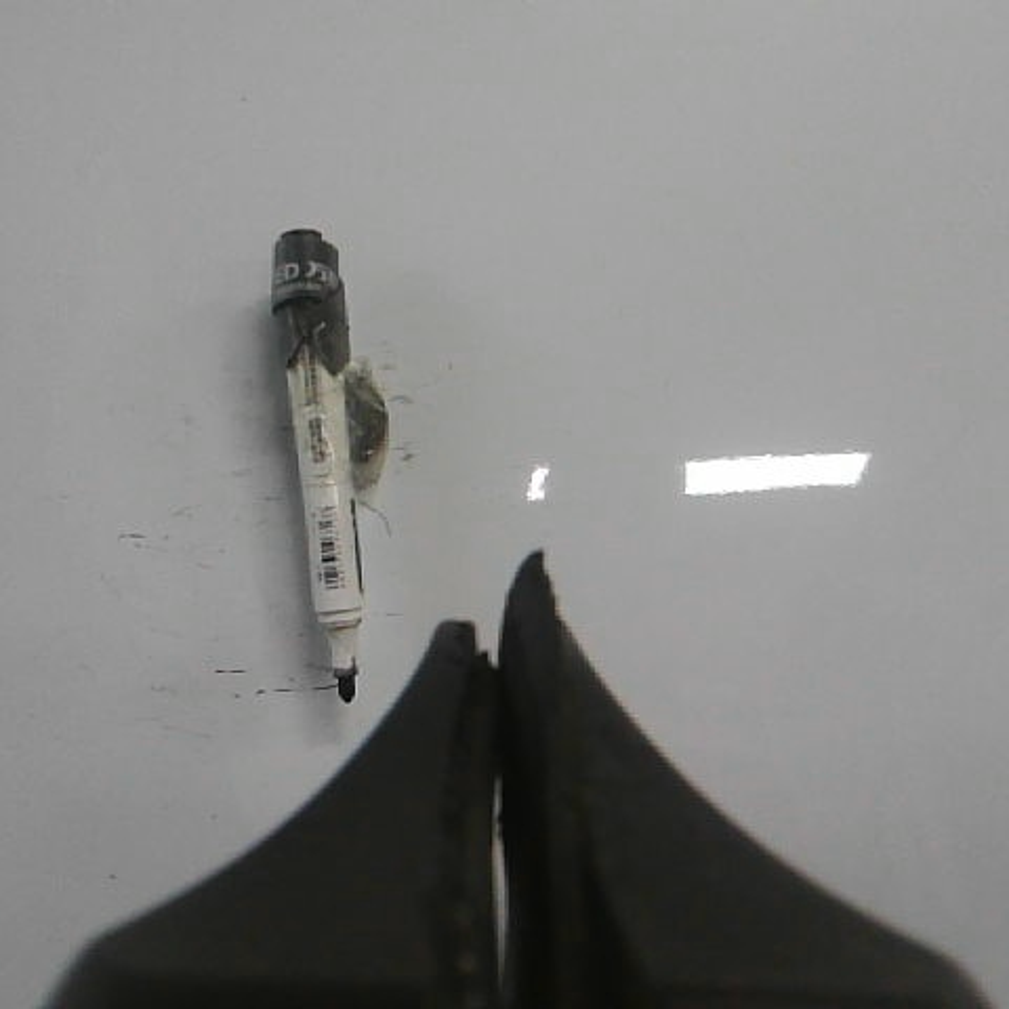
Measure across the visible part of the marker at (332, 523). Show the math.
Physical size ≈ 13.7 cm
Opposite edges: (300, 229), (352, 699)
Size in the image = √((352 − 300)² + (699 − 229)²) = 473 px
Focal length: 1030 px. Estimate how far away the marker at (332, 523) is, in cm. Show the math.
Depth = focal length × physical size / size in the image = 1030 × 13.7 / 473 = 29.8 cm
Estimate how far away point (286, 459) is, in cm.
32.3
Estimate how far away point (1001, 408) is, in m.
0.333
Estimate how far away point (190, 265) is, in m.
0.329
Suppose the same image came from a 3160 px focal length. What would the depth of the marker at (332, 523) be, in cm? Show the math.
Depth = focal length × physical size / size in the image = 3160 × 13.7 / 473 = 91.5 cm
